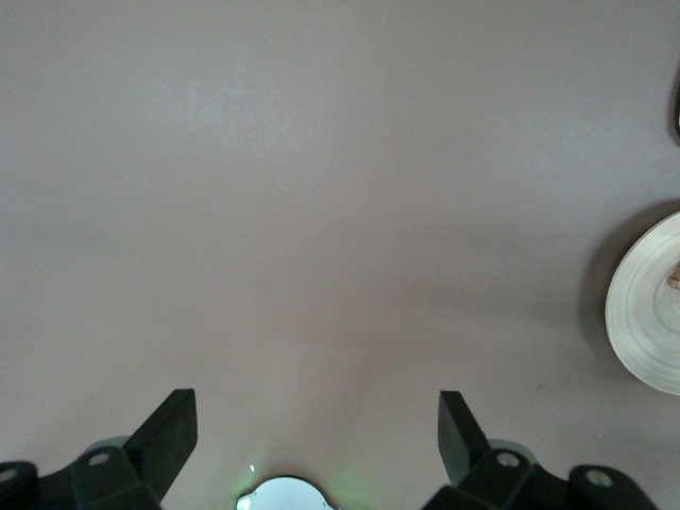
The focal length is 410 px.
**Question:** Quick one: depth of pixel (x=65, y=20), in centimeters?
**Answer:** Approximately 58.3 centimeters.

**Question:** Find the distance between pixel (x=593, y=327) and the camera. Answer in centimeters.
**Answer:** Approximately 64.9 centimeters.

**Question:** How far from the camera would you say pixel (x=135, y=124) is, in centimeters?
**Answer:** Approximately 61.1 centimeters.

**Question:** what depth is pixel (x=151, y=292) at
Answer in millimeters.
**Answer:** Approximately 671 millimeters.

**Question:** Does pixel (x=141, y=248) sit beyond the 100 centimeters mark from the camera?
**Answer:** No.

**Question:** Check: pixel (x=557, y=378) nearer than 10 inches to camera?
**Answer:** No.

